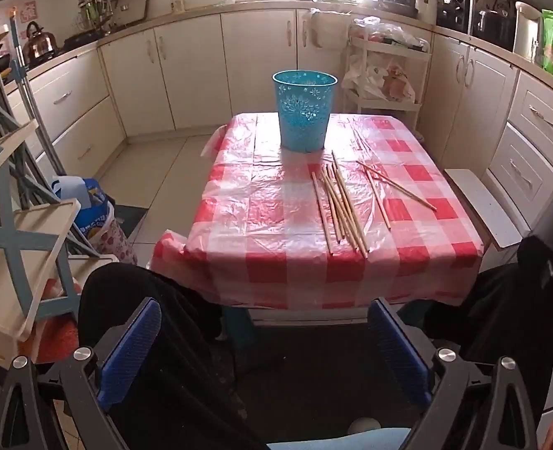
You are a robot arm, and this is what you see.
depth offset the spot at pixel (159, 198) relative to the spot at pixel (198, 256) ... 0.773 m
the spot at pixel (358, 211) depth (from camera) ... 0.421 m
excess range of the spot at pixel (145, 168) relative to the spot at pixel (284, 207) ... 0.911 m
depth reading for the spot at pixel (176, 82) ... 1.204 m
the spot at pixel (244, 331) observed depth ... 0.590 m
line length the spot at pixel (145, 168) to the spot at pixel (358, 211) ... 1.320 m
